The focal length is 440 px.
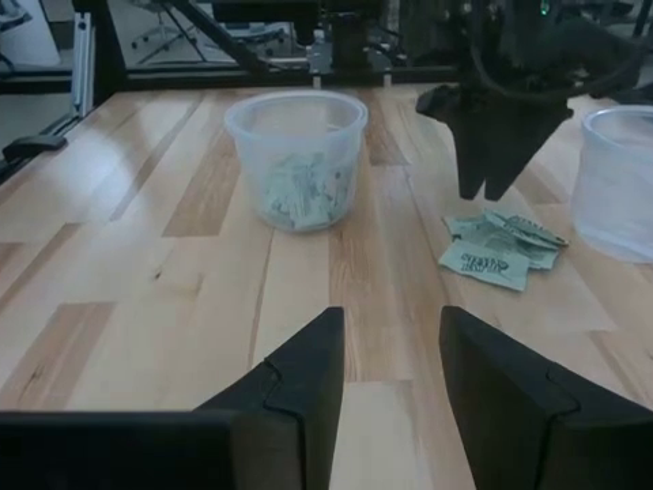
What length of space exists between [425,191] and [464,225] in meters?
0.065

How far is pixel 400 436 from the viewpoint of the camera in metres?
0.212

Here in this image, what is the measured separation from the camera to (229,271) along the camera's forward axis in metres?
0.320

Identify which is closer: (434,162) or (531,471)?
(531,471)

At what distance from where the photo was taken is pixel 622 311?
10.65 inches

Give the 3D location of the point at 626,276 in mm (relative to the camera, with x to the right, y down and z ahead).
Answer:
(212, 22, 296)

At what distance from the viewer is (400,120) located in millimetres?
554

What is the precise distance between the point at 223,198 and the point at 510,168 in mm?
247

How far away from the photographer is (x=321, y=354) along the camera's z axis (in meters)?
0.078

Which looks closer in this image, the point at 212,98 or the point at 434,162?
the point at 434,162

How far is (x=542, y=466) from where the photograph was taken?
5.9 cm

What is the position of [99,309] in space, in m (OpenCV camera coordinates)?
(-0.147, 0.042, 0.294)

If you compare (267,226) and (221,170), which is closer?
(267,226)

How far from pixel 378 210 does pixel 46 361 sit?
25.7 centimetres

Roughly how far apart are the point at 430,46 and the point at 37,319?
1.031ft

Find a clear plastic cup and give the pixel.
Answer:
[297,157]

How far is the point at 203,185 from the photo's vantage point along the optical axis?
1.410 feet

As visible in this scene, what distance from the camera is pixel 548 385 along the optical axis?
0.064 m
